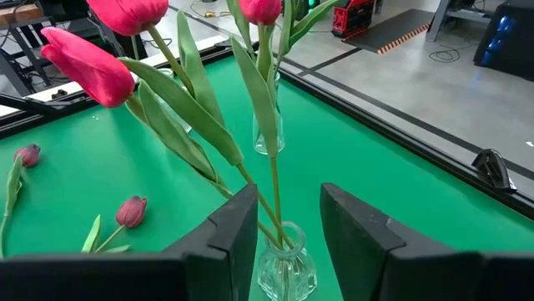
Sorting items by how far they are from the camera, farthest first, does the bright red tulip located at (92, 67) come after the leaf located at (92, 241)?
Yes.
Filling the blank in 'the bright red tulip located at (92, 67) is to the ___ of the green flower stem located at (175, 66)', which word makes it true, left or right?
Left.
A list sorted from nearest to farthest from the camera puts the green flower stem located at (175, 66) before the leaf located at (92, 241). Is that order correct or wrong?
Correct.
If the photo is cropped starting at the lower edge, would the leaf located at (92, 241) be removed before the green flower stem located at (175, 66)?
Yes.
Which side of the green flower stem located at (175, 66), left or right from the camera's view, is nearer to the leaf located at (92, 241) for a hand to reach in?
Left.
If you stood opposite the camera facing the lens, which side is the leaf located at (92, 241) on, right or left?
Right.
